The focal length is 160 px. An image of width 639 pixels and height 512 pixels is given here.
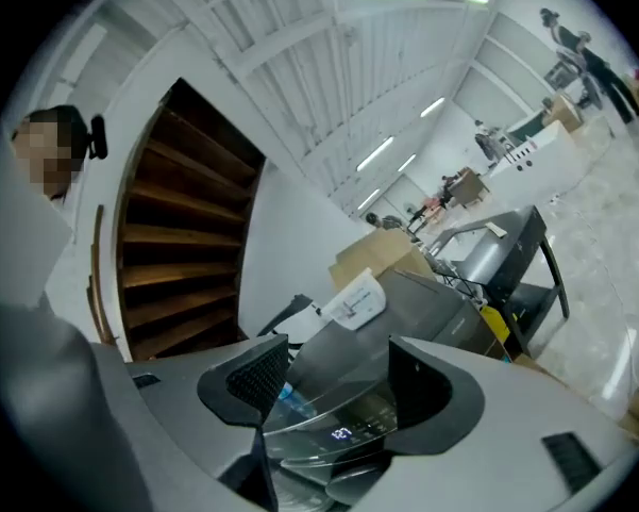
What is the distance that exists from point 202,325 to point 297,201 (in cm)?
164.1

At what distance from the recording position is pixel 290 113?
148.8 cm

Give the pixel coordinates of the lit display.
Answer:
(340, 432)

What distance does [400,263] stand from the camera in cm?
86.1

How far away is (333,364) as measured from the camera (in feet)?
1.08

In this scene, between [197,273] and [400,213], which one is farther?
[400,213]

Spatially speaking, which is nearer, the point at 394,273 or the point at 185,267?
the point at 394,273

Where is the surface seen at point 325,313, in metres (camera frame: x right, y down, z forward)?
(0.016, 0.152, 0.410)

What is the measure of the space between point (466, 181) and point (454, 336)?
186.34 inches

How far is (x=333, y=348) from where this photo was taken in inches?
16.42

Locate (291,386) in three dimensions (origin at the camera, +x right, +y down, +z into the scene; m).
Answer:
(-0.085, 0.368, 0.378)

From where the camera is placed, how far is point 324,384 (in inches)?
10.80

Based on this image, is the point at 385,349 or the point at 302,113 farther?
the point at 302,113

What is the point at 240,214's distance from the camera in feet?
5.64

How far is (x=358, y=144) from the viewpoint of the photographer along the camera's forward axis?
2962mm

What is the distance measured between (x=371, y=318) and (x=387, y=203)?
7210 millimetres

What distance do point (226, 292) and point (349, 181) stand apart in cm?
395.7

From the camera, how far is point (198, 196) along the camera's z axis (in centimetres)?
116.6
